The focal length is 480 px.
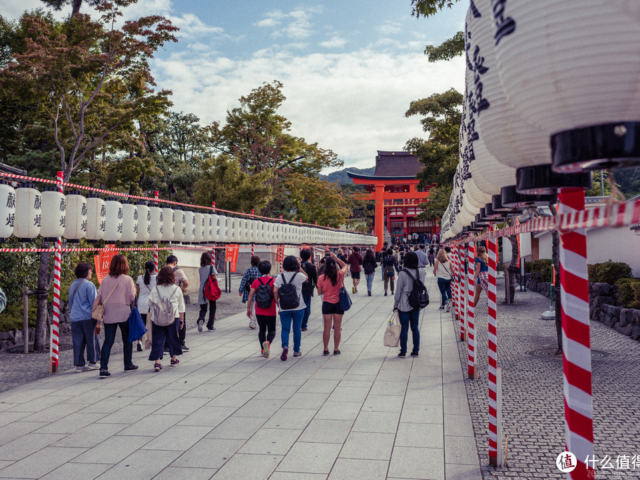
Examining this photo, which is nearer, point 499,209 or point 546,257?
point 499,209

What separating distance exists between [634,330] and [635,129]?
906 centimetres

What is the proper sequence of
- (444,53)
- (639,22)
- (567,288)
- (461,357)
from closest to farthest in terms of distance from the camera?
(639,22) → (567,288) → (461,357) → (444,53)

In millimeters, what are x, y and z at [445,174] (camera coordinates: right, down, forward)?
(4136, -2145, 15852)

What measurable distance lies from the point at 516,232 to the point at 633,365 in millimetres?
5655

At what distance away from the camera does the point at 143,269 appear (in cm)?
1457

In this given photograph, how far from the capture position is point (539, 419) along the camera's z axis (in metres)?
4.99

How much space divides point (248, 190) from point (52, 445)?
17.5 metres

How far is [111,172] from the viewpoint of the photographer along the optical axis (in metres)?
16.7

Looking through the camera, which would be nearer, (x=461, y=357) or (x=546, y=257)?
(x=461, y=357)

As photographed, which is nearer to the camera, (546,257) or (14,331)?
(14,331)

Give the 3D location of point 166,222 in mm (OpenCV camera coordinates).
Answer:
(-3109, -350, 9653)

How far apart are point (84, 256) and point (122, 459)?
32.0 ft

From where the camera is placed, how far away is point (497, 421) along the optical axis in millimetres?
3972

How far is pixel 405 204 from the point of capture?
176 ft

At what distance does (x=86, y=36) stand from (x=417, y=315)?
9124mm

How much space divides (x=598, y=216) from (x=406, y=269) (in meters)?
6.16

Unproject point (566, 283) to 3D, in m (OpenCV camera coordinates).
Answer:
(1.11, 0.20, 2.19)

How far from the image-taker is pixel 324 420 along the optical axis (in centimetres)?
500

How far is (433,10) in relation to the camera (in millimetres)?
8751

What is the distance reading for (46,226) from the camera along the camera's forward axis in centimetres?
672

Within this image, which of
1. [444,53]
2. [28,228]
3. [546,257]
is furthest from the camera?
[546,257]

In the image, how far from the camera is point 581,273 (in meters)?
2.17
